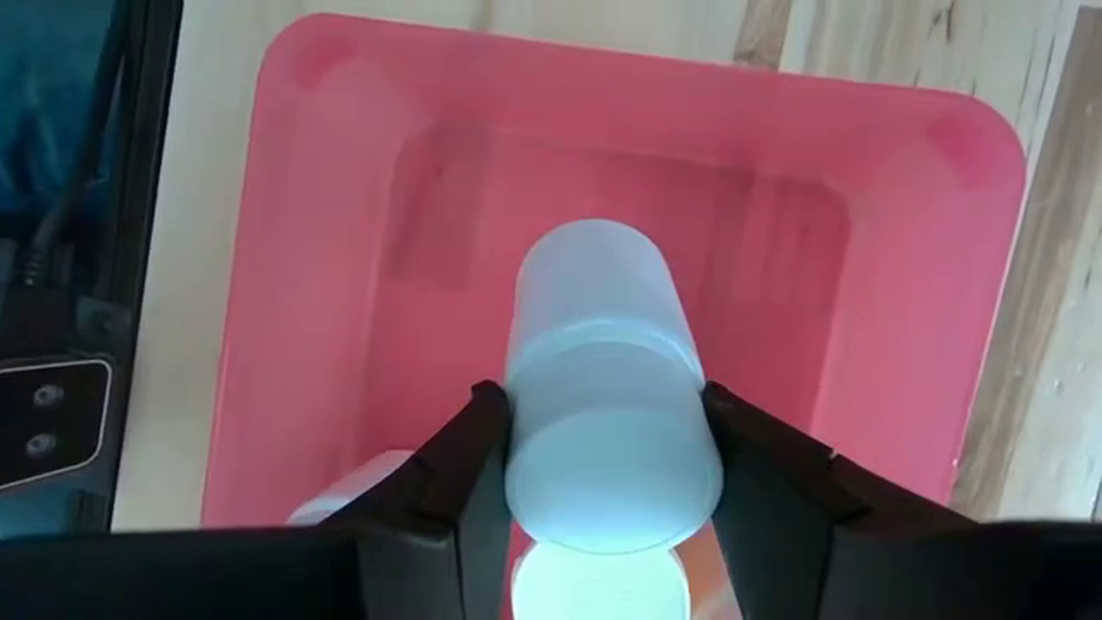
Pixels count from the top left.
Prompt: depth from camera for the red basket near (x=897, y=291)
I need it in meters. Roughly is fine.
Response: About 0.19 m from the camera.

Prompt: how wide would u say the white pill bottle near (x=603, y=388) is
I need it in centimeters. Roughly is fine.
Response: Just about 3 cm.

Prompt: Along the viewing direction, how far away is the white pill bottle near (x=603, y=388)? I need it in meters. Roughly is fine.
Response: 0.09 m or so.

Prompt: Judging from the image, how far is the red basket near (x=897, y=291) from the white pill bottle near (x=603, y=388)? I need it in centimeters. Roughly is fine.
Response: They're about 15 cm apart.

